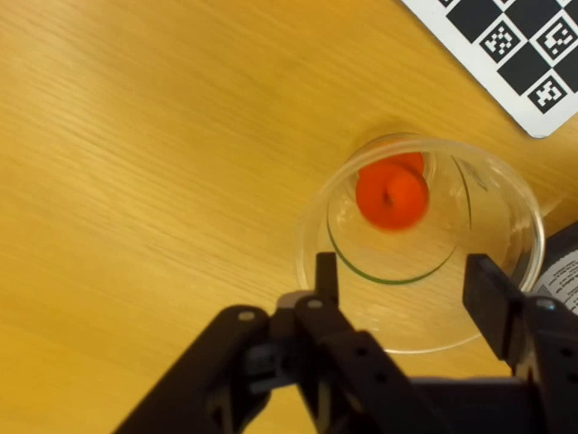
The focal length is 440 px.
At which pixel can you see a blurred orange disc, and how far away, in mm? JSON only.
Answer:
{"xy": [391, 202], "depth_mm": 238}

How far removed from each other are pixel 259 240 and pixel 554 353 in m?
0.220

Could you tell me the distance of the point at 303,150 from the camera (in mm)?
266

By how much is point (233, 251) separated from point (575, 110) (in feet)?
0.729

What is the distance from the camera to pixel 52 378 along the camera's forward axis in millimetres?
371

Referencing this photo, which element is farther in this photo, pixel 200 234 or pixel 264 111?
pixel 200 234

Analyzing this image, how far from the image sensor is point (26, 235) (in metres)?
0.311

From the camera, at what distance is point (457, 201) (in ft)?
0.880

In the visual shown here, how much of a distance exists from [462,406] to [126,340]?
0.310 meters

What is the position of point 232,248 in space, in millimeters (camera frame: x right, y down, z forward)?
(-38, 21, 301)

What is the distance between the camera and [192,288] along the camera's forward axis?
1.047 ft

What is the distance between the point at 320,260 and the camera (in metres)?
0.155

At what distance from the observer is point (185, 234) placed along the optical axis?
300mm

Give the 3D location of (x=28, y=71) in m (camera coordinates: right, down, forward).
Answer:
(-0.146, -0.082, 0.261)

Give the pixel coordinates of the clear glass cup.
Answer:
(539, 242)

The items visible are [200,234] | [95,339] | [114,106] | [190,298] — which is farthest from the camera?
[95,339]

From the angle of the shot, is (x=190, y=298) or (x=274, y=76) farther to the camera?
(x=190, y=298)

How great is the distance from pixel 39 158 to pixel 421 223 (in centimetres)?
24.1

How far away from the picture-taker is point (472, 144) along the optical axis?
0.253 metres
